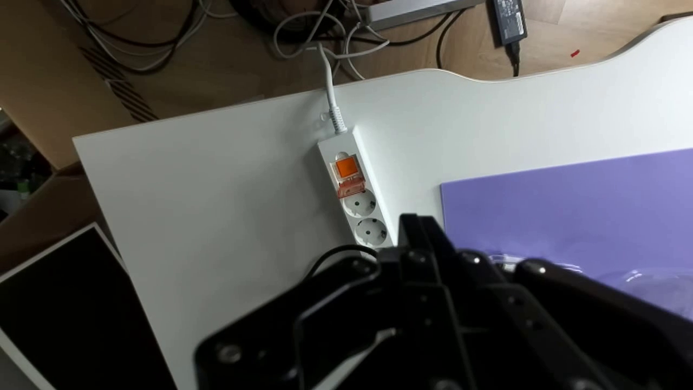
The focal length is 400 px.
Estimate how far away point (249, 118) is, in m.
0.50
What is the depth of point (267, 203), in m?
0.54
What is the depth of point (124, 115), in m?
1.15
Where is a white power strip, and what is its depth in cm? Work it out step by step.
Pixel: (347, 164)
Endpoints: (339, 199), (376, 185)
Apparent size = sqrt((376 - 339)^2 + (199 - 185)^2) = 40 px
True size: about 4.9 cm
Depth = focal length * true size / apparent size = 400 * 4.9 / 40 = 49.0 cm
